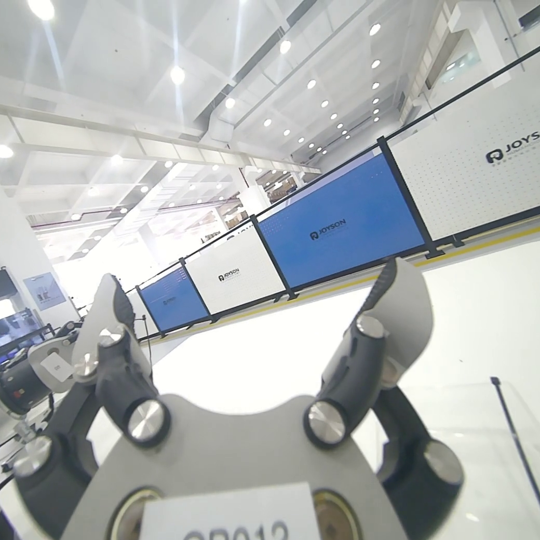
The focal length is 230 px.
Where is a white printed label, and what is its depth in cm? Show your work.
Position in the image: (276, 516)
Edge pixels: (143, 515), (314, 515)
Apparent span = 314 - 143 = 171 px
Actual span ≈ 3.3 cm
Depth = focal length · actual span / apparent span = 230 · 3.3 / 171 = 4.4 cm
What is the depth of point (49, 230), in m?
4.46
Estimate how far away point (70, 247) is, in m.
4.88
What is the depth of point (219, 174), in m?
5.47
